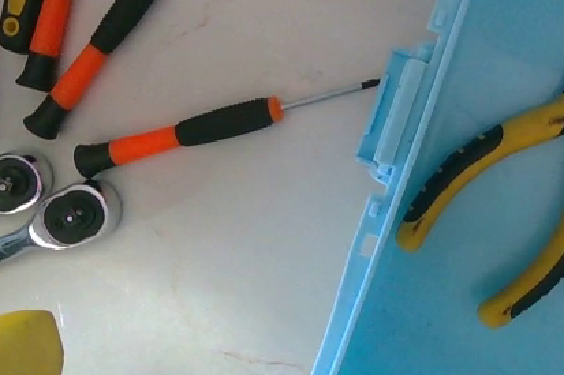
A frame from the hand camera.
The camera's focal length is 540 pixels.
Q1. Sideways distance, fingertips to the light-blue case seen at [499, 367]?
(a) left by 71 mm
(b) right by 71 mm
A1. b

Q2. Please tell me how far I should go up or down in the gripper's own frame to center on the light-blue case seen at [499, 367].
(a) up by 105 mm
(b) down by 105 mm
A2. b

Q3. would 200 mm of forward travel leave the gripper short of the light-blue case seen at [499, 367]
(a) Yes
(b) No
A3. b

